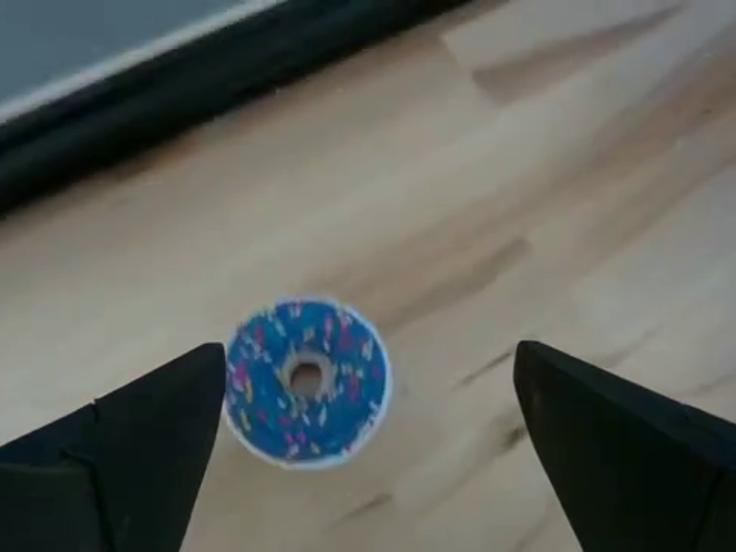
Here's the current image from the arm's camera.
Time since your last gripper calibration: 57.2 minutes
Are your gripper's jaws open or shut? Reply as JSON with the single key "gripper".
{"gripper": "open"}
What's the z-distance of the spot at <354, 456> from the camera? (Unit: mm)
140
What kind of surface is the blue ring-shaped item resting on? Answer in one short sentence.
It is resting on a light wooden surface.
Could you estimate how far the small blue sprinkled donut at <305, 381> is from the camera? (Unit: mm)
129
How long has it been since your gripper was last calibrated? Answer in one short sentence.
It has been 57.2 minutes since the last gripper calibration.
Is the spot at <238, 469> in front of the spot at <703, 396>, as seen from the camera? Return a boolean.
True
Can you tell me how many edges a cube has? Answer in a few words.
Twelve edges
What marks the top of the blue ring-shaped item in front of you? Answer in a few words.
Small multicoloured sprinkles
